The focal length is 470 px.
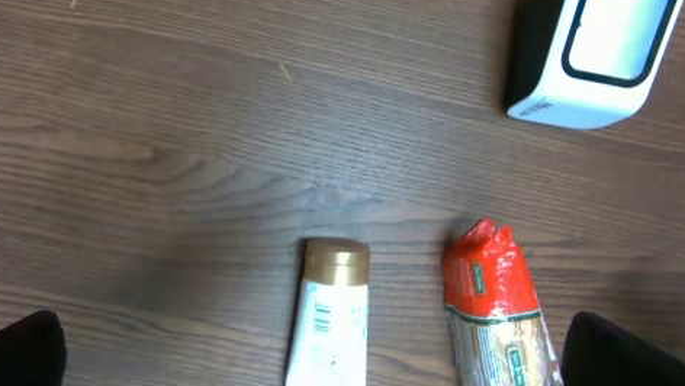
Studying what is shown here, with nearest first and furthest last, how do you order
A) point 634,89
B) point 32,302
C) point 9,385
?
1. point 9,385
2. point 32,302
3. point 634,89

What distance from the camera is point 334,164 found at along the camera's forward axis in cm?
38.6

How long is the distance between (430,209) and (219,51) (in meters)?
0.22

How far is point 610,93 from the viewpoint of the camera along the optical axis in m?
0.36

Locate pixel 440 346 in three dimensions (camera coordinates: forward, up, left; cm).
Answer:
(40.4, -12.7, -8.0)

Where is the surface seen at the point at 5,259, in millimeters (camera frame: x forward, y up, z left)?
(333, -50, 252)

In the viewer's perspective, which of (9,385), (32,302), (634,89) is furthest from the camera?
(634,89)

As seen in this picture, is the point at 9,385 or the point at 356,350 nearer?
the point at 9,385

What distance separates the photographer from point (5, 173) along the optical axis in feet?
1.09

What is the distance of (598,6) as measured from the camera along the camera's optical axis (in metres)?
0.34

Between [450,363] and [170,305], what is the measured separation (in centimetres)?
23.4

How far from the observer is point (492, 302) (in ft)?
1.22

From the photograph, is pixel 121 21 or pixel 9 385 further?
pixel 121 21

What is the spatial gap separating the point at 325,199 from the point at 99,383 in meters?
0.22

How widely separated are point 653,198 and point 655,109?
0.266 ft

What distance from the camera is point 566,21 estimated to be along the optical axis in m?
0.34

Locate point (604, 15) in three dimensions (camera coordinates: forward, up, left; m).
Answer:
(0.347, 0.129, -0.188)

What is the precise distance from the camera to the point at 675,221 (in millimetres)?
451

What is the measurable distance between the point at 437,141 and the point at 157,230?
239 mm

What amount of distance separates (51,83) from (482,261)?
0.36 meters

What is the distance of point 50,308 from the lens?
0.34 meters

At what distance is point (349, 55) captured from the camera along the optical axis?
389 millimetres
